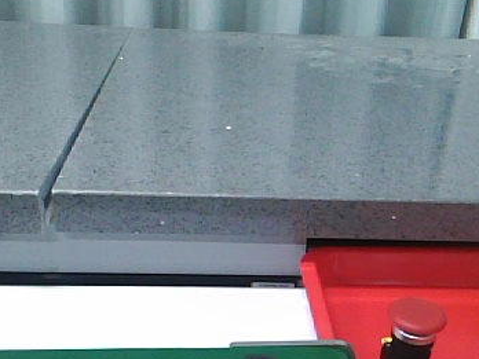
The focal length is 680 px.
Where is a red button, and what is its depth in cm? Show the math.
Position in the image: (421, 318)
Opposite edges: (390, 307), (444, 325)
Apparent span = √((444 - 390)² + (325 - 307)²) = 57 px
Physical span ≈ 3.6 cm
Distance from the camera = focal length · physical span / apparent span = 680 · 3.6 / 57 = 42.9 cm
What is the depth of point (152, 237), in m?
0.59
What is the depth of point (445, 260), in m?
0.61
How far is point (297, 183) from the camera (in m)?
0.59
